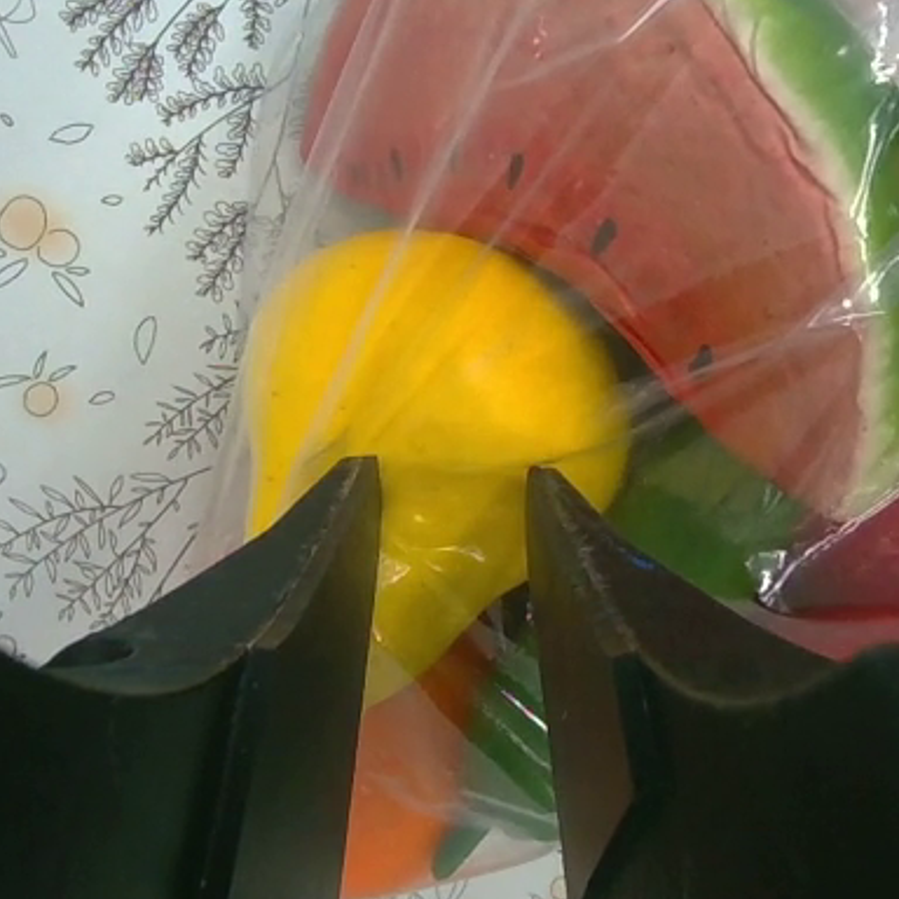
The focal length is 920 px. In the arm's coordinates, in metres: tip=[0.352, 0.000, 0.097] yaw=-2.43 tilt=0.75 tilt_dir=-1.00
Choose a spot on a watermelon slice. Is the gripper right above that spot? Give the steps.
Watermelon slice: at (558, 80)
Spot straight below the gripper: (450, 482)
Gap right in the picture ≈ 0.017 m
Gap up in the picture ≈ 0.063 m
Picture right, in the arm's axes = (cos(yaw), sin(yaw)) = (cos(-2.43), sin(-2.43)) = (-0.757, -0.653)
Picture up, in the arm's axes = (-sin(yaw), cos(yaw)) = (0.653, -0.757)
Move = gap right * picture right + gap up * picture up = 0.017 * (-0.757, -0.653) + 0.063 * (0.653, -0.757) = (0.028, -0.059) m
New position = tip + move = (0.352, 0.000) + (0.028, -0.059) = (0.380, -0.059) m
Distance to move = sqrt(0.028^2 + (-0.059)^2) = 0.065 m
Lined up (within 0.02 m)? 0.065 >= 0.02, so no
